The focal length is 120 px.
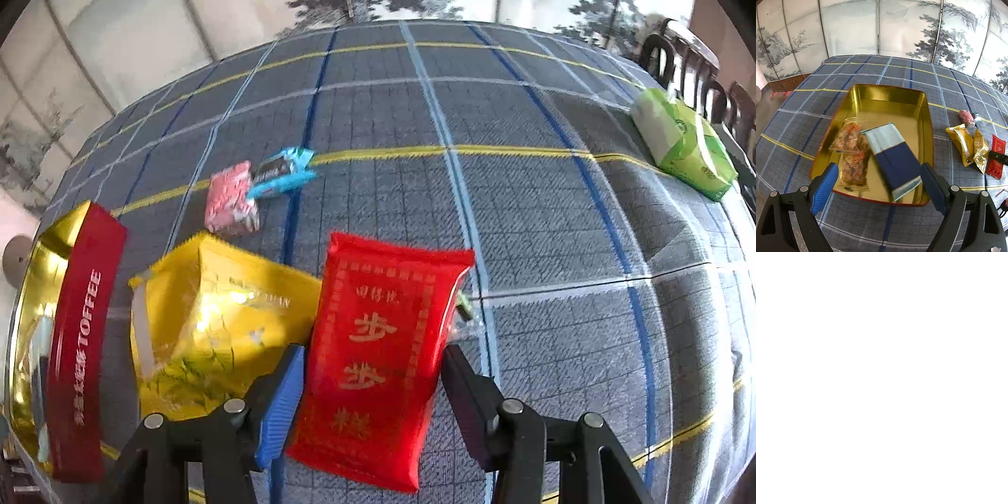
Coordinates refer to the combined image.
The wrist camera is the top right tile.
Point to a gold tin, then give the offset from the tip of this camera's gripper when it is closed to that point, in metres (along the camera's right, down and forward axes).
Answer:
[891, 93], offset (0.027, -0.119, 0.150)

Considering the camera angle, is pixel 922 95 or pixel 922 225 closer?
pixel 922 225

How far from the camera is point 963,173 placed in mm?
186

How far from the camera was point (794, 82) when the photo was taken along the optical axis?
1252 mm

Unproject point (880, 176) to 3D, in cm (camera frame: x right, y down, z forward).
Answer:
(-0.3, 8.5, 19.1)

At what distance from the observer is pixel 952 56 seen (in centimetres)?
78.2

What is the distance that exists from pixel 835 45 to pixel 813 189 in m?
1.196

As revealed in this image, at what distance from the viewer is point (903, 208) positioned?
0.155 m

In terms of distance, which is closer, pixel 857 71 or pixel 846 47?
pixel 857 71

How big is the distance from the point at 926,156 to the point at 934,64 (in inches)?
20.74

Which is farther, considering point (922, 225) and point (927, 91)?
point (927, 91)

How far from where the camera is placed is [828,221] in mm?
131

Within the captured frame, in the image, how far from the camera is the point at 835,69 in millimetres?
444

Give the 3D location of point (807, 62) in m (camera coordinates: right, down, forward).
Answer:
(-0.838, -0.731, 1.017)

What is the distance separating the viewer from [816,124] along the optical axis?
0.259 meters

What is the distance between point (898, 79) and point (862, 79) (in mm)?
123

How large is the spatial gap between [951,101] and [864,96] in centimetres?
26.4

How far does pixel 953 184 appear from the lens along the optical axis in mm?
175
